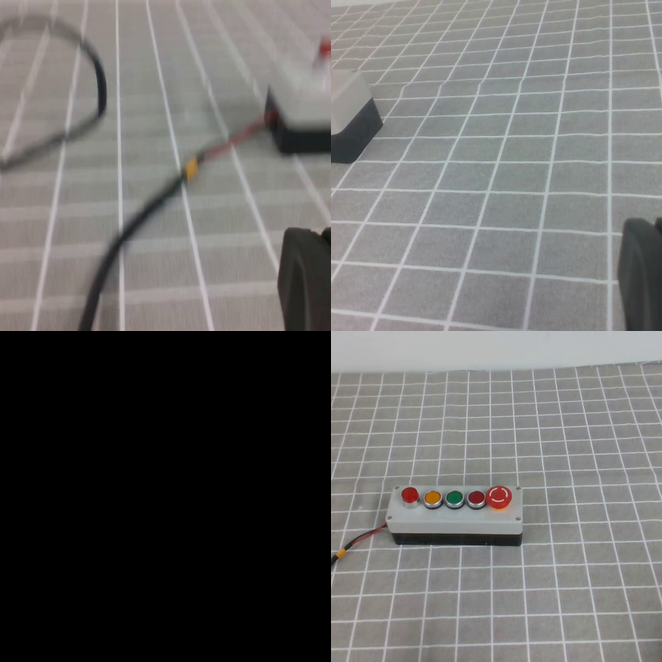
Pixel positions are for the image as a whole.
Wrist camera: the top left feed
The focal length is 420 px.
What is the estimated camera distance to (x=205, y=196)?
31.7 cm

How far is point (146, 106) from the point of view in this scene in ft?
1.39

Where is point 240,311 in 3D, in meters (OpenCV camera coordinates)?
(0.043, 0.084, 0.241)

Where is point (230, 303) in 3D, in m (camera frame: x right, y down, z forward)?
(0.038, 0.081, 0.245)

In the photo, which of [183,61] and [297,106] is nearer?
[297,106]

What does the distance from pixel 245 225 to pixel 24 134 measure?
21.8 cm

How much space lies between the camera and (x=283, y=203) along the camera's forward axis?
0.31 metres

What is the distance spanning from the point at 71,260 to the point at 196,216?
9.2 cm

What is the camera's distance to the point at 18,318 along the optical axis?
0.778ft

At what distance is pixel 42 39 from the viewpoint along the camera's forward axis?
1.852 ft

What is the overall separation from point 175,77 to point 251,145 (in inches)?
5.76

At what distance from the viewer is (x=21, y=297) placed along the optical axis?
0.25 meters

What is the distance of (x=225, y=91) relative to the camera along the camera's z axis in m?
0.44

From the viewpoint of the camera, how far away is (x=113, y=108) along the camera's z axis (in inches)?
16.51

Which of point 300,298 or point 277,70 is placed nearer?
point 300,298

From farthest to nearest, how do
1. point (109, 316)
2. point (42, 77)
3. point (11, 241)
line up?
1. point (42, 77)
2. point (11, 241)
3. point (109, 316)

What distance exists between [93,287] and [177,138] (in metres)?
0.17

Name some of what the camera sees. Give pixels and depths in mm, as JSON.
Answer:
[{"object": "box", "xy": [326, 110], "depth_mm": 324}]
